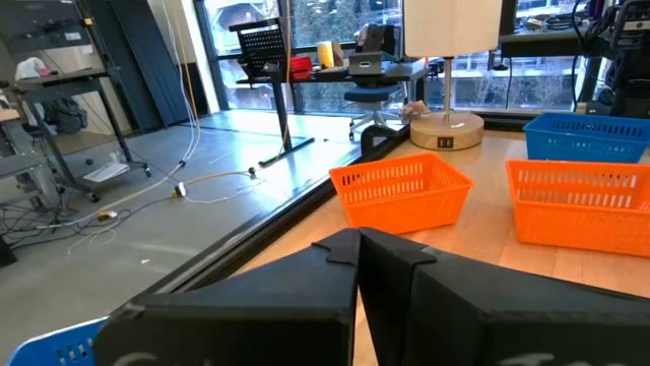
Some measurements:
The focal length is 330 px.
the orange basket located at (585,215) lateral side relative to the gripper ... right
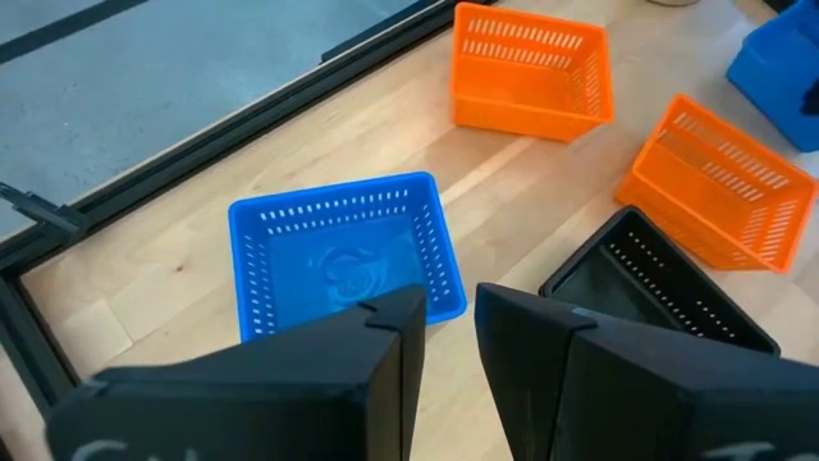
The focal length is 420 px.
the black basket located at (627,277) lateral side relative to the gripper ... right
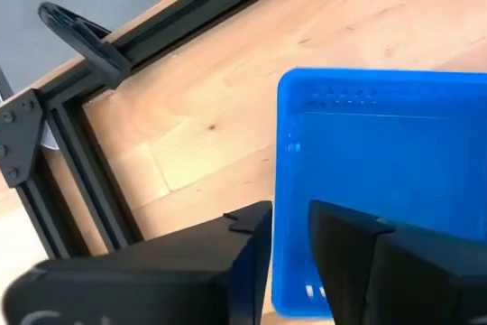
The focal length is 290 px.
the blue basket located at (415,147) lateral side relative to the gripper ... right
